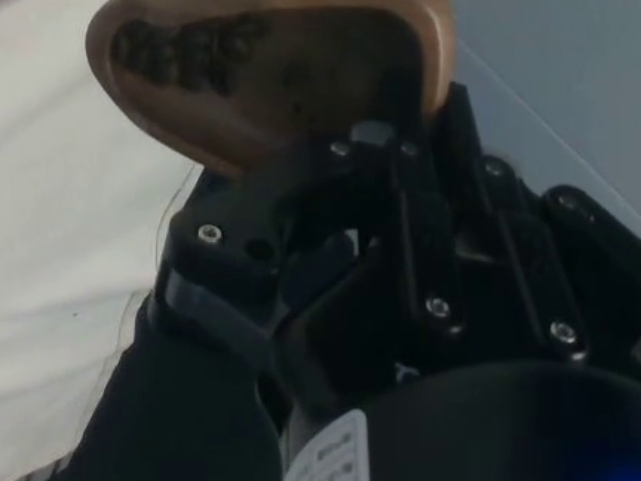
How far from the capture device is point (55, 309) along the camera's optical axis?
675mm

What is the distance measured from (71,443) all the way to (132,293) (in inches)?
12.66

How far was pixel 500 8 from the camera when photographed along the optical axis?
3.398ft

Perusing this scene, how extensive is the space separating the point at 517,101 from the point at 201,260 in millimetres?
963

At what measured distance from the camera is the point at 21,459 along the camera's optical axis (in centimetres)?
91.3

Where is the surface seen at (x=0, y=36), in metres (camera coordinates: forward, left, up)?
(0.398, 0.141, 0.090)

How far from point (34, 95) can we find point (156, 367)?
1.887 ft

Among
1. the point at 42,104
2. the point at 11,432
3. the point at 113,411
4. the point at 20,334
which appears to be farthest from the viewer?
the point at 113,411

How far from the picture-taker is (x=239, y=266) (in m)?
0.145

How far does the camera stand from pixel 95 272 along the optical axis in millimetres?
668

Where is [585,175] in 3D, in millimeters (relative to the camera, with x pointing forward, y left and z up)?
(1029, -299, 73)

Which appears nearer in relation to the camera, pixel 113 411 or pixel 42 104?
pixel 42 104

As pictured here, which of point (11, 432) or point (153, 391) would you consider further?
point (153, 391)

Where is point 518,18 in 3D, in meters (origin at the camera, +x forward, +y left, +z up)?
(1.024, -0.222, 0.249)

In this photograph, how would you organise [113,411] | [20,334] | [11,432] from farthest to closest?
[113,411]
[11,432]
[20,334]

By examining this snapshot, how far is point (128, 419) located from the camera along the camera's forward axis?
1.061 meters

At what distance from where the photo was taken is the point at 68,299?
67.6 centimetres

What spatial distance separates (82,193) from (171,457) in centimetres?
58.5

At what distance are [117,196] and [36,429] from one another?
377mm

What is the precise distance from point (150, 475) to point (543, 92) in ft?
2.090

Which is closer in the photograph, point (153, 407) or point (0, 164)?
point (0, 164)

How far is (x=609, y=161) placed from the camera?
39.41 inches

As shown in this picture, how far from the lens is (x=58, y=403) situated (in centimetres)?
85.3
